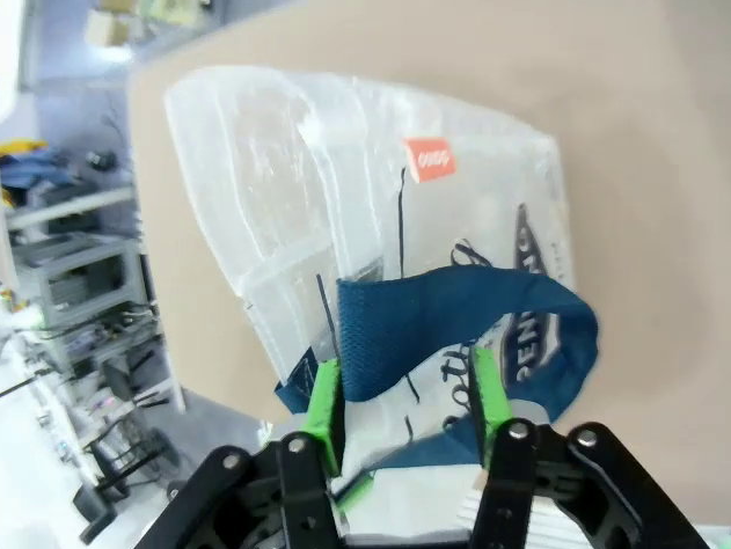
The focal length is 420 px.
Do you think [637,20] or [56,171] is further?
[56,171]

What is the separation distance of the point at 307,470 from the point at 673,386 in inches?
16.18

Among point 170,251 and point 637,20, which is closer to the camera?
point 637,20

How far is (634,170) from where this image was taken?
308 mm

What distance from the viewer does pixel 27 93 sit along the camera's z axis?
250.3cm

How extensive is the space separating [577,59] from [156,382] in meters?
2.637

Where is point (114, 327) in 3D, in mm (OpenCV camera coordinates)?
(-1457, 298, 2111)

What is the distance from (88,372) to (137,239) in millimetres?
836

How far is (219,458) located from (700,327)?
16.34 inches

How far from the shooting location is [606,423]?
0.377 meters

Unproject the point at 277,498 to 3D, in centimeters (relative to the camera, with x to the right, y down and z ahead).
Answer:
(-2.2, 5.6, 9.2)

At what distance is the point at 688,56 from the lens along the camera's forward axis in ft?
0.820

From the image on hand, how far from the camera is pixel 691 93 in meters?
0.260

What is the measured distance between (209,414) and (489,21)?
2.320m

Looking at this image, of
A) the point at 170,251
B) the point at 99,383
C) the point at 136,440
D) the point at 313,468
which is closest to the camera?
the point at 313,468

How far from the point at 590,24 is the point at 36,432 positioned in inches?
142.99

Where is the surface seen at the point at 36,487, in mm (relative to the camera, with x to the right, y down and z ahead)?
(-2409, 1535, 2070)

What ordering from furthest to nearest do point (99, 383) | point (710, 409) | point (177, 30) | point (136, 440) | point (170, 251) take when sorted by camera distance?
point (136, 440) → point (99, 383) → point (177, 30) → point (170, 251) → point (710, 409)

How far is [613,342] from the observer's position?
0.356m

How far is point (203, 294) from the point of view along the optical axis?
0.630m

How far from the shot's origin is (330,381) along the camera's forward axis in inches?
5.11

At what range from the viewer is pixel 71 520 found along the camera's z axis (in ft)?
7.049

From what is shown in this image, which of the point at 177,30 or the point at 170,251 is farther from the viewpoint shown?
the point at 177,30
